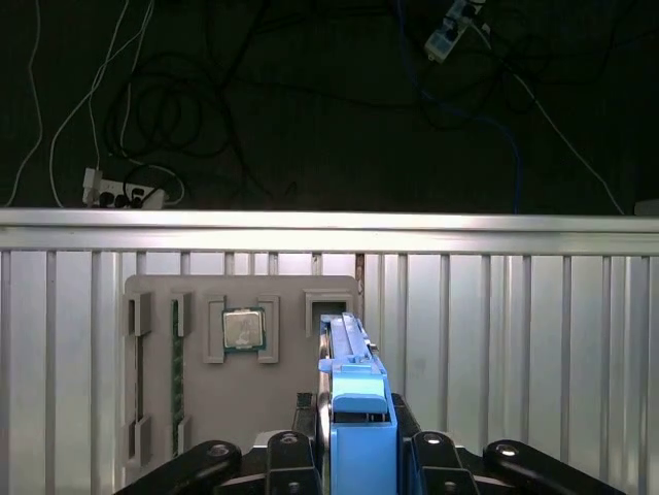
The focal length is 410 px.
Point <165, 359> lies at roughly 356 mm from the camera.
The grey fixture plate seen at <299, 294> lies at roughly 364 mm from the camera.
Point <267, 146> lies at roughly 1182 mm from the camera.
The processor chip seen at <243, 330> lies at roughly 349 mm from the camera.
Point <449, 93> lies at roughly 1211 mm from the camera.
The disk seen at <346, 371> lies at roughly 142 mm from the camera.
